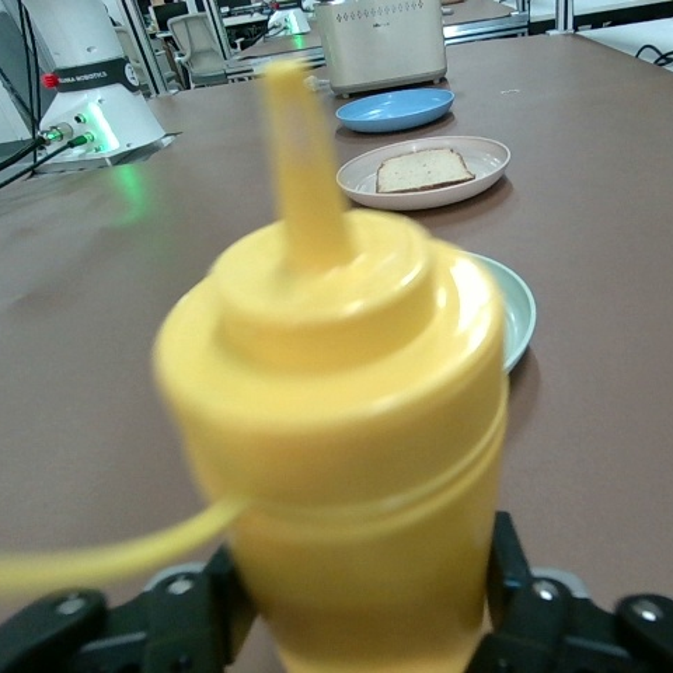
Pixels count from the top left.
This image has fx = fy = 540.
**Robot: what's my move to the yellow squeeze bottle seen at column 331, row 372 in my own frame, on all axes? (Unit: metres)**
Left 0.00 m, up 0.06 m and back 0.08 m

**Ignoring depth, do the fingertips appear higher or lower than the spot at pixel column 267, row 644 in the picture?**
Higher

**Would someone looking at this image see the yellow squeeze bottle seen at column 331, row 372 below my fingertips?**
No

